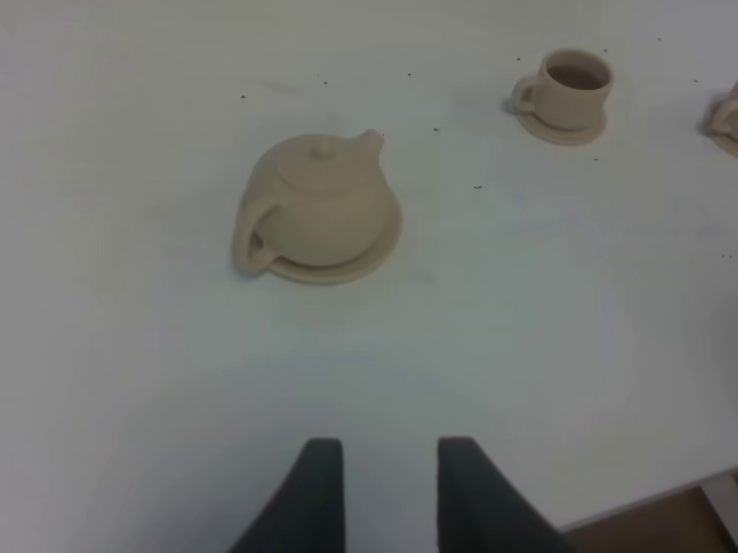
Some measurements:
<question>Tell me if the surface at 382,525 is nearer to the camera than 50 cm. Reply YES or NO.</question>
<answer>YES</answer>
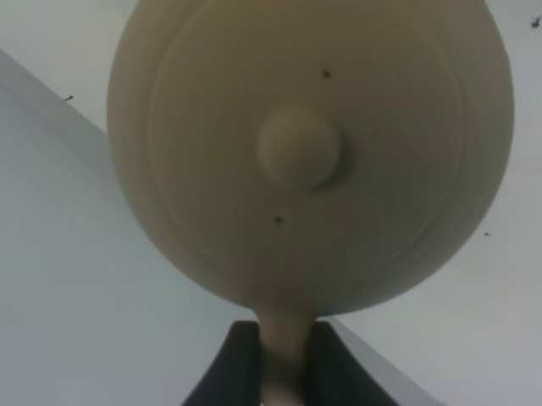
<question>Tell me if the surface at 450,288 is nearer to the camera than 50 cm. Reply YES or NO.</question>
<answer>YES</answer>
